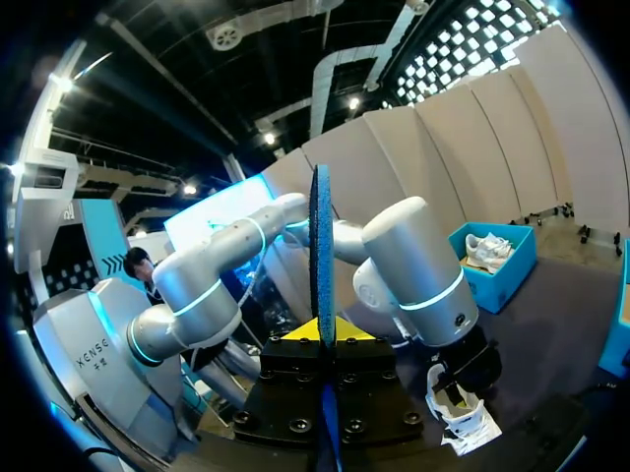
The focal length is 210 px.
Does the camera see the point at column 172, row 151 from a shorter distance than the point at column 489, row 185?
Nope.
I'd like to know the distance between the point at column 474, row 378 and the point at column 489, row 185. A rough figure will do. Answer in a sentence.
Between the point at column 474, row 378 and the point at column 489, row 185, the distance is 2.5m.
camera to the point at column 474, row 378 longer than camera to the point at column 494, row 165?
Nope.
